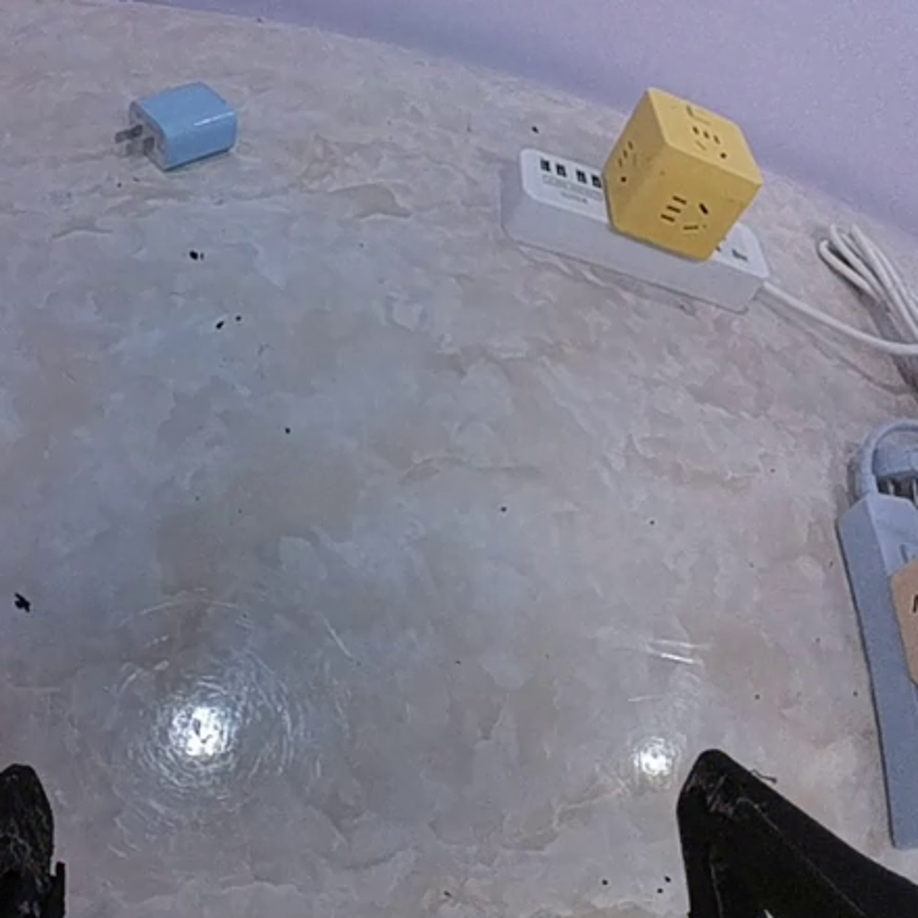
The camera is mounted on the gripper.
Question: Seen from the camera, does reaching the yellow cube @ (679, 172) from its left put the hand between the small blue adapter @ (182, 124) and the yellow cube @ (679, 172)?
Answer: Yes.

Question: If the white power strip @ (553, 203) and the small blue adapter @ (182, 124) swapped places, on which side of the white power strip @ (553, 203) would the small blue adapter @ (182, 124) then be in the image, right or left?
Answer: Right.

